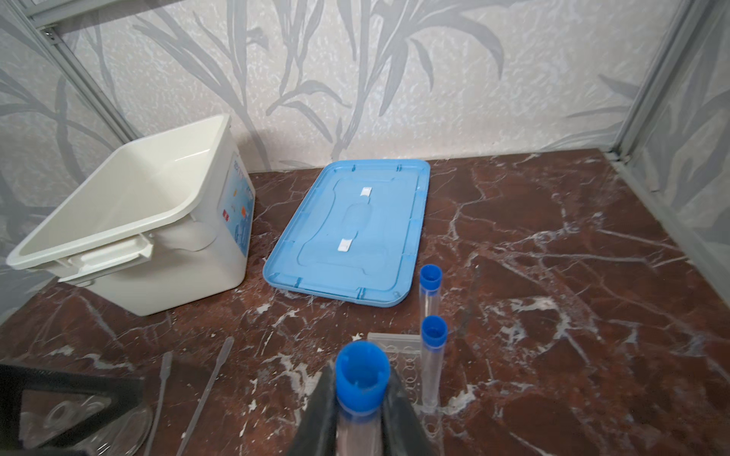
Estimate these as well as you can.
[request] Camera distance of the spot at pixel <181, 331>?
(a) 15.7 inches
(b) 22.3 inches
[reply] (a)
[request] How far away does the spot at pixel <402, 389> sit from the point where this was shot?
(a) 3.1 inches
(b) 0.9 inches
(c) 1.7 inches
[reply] (a)
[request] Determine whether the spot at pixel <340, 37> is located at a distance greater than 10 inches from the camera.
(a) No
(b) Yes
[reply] (b)
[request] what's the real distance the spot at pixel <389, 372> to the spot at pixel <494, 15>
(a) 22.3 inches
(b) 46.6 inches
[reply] (a)
